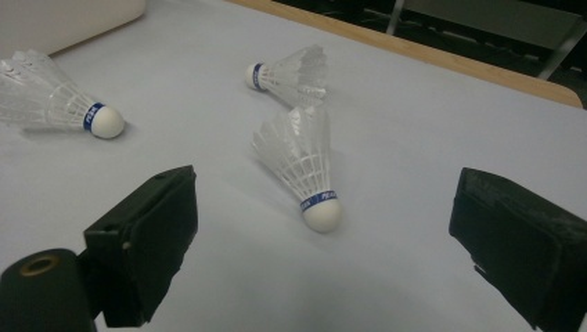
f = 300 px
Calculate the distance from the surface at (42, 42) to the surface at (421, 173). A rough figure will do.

387mm

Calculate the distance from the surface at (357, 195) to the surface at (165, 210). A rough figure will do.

180mm

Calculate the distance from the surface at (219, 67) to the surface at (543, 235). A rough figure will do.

332mm

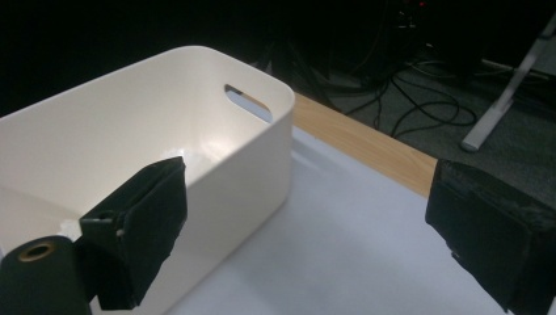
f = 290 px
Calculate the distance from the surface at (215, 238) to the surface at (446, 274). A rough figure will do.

232mm

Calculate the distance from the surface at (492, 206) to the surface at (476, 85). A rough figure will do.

1922mm

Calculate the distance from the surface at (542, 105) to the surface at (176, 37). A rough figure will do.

1847mm

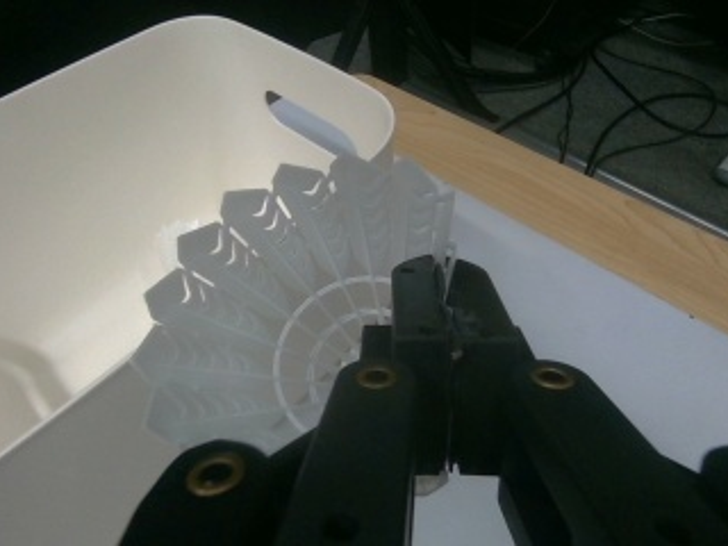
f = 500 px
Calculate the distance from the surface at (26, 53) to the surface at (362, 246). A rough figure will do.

1198mm

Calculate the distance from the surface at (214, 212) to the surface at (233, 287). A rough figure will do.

242mm

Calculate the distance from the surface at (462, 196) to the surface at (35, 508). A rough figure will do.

323mm

